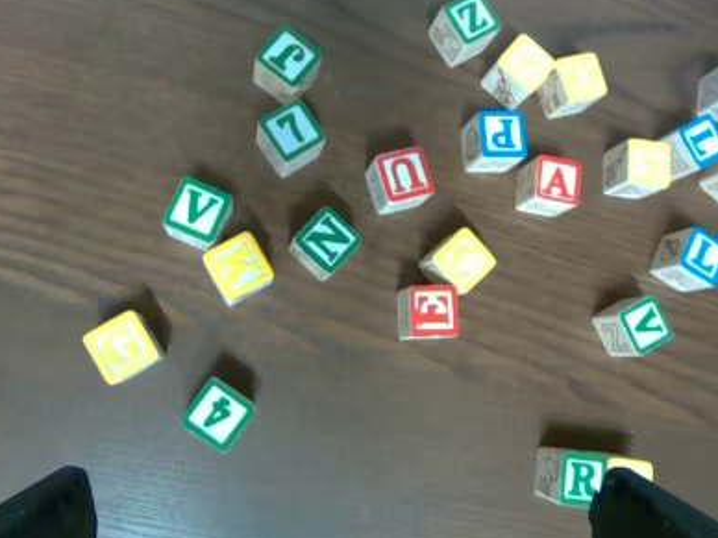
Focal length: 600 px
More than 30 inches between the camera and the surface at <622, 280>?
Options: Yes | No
No
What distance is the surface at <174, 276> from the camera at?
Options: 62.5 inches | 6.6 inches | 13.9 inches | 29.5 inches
13.9 inches
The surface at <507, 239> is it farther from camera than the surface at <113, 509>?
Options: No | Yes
Yes
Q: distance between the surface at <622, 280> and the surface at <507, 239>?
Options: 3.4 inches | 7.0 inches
3.4 inches
